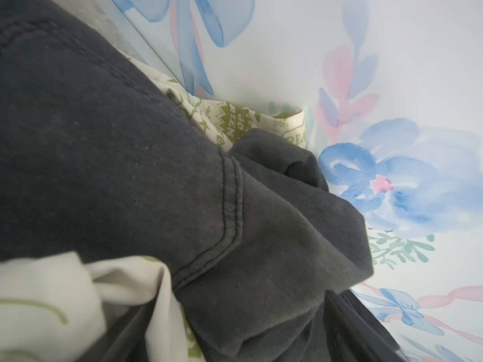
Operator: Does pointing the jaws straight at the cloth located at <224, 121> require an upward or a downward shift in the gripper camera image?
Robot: up
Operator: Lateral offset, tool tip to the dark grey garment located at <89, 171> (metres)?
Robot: 0.061 meters to the left
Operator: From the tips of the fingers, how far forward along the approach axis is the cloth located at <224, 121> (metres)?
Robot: 0.188 meters
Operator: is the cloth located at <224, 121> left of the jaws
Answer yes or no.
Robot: yes
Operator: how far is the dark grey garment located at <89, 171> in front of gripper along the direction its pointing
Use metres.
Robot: 0.016 meters
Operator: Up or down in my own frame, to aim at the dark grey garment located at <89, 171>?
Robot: up
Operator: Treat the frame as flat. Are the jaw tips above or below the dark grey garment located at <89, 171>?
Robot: below
